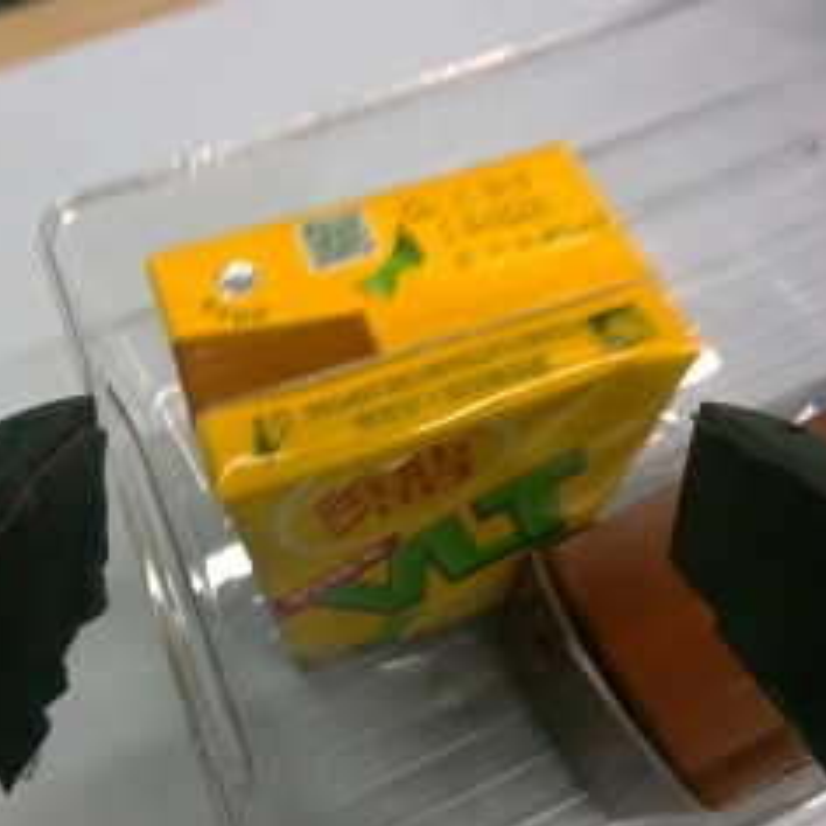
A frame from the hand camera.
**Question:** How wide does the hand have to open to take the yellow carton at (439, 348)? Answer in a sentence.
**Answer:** The real-world width of the yellow carton at (439, 348) is close to 6.1 cm.

